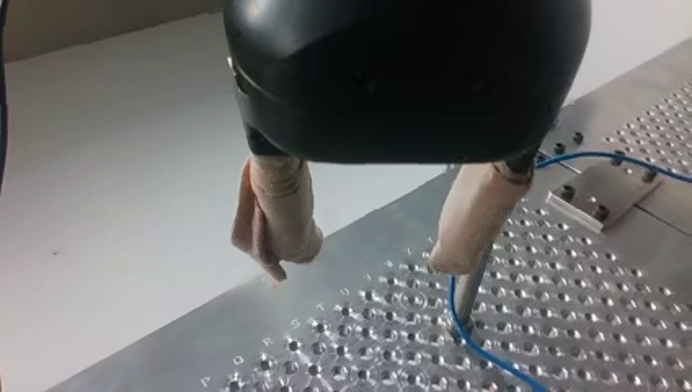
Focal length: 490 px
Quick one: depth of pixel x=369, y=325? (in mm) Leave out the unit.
310

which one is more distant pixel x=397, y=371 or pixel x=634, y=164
pixel x=634, y=164

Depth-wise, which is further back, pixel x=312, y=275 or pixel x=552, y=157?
pixel x=552, y=157

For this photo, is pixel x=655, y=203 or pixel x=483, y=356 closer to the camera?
pixel x=483, y=356

